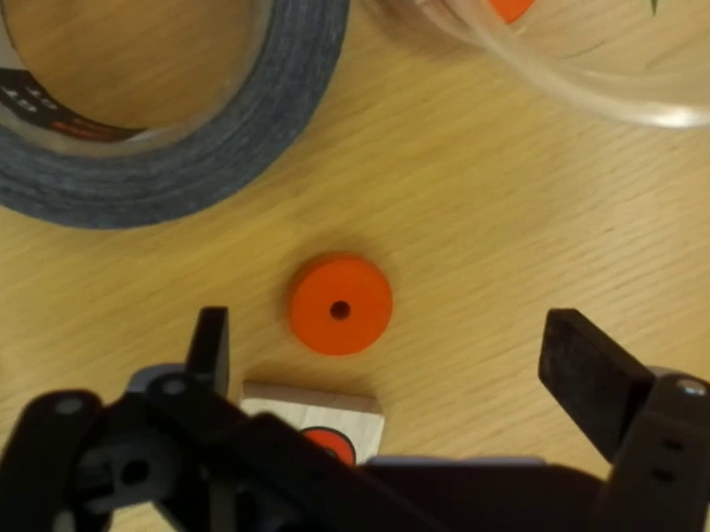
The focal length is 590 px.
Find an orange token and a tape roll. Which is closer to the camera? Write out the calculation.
Orange token: pixel (340, 304), depth ≈ 20.9 cm
Tape roll: pixel (83, 172), depth ≈ 14.8 cm
Depths: 14.8 < 20.9
Closer: tape roll
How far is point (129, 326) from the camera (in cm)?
21.0
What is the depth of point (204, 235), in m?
0.203
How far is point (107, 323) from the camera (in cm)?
21.0
